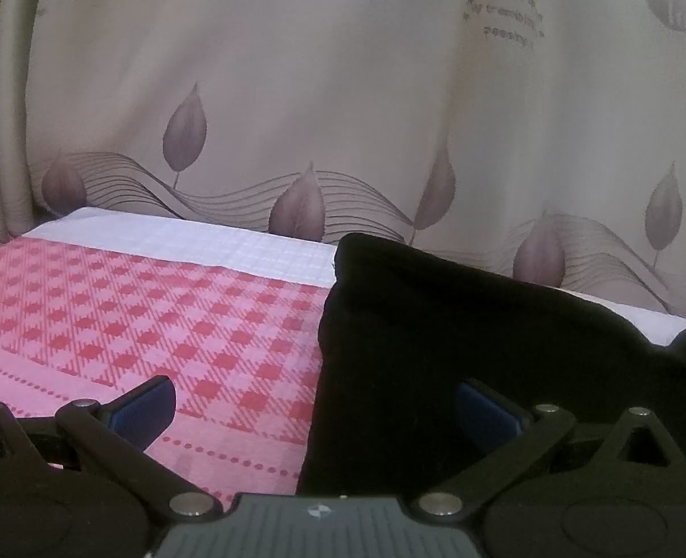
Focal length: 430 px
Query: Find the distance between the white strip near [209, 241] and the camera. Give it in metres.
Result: That's 0.390 metres.
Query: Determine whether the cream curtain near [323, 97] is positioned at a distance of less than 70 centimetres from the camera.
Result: yes
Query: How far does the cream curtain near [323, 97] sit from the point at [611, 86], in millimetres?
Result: They're about 279 millimetres apart.
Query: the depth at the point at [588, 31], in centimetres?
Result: Its depth is about 29.1 centimetres.
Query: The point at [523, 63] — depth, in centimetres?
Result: The point at [523, 63] sits about 30.5 centimetres away.
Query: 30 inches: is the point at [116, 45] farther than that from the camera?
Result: no
